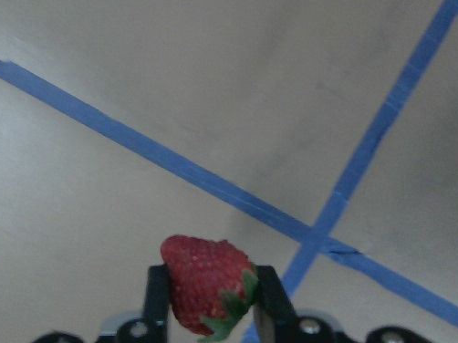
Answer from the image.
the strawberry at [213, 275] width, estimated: 2.9 cm
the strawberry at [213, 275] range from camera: 13.5 cm
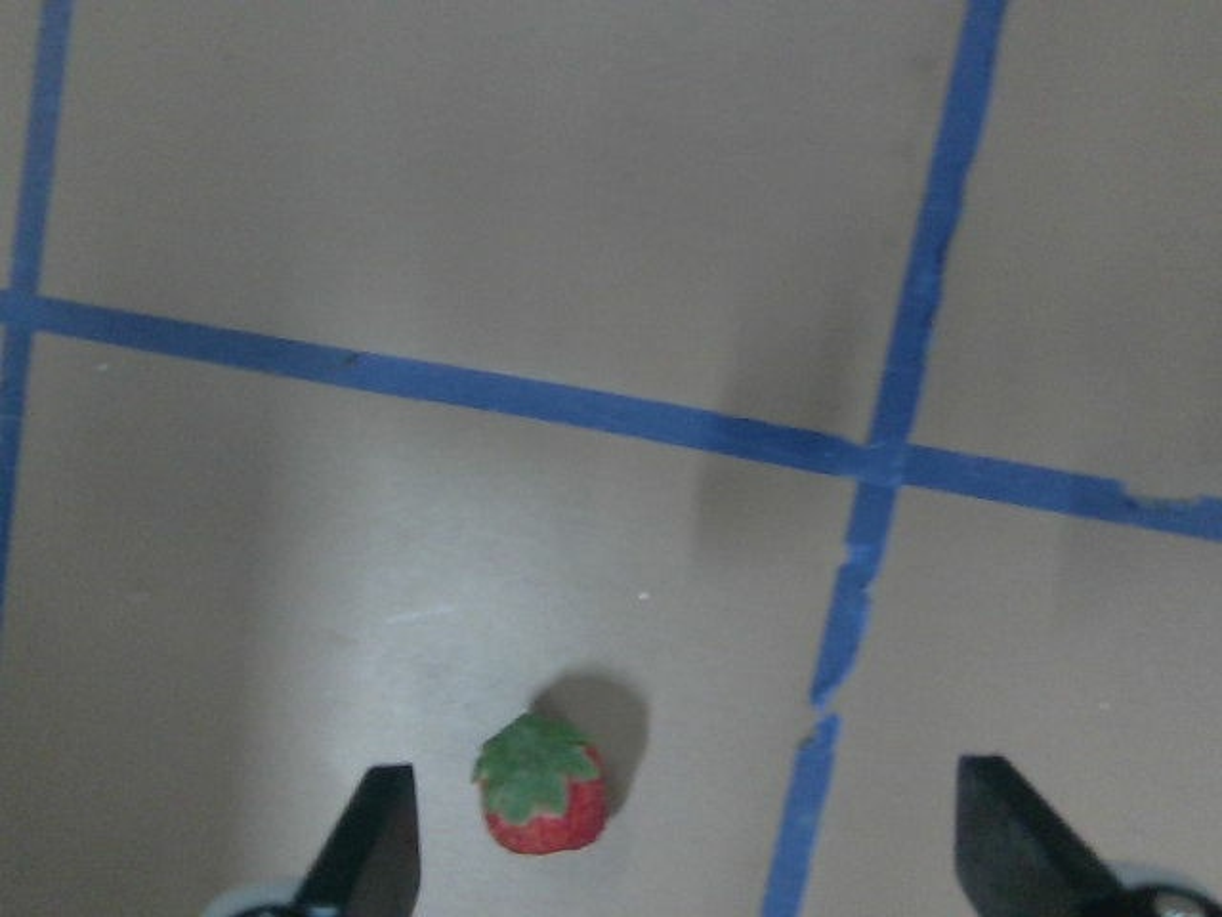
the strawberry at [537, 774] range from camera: 20.6 cm
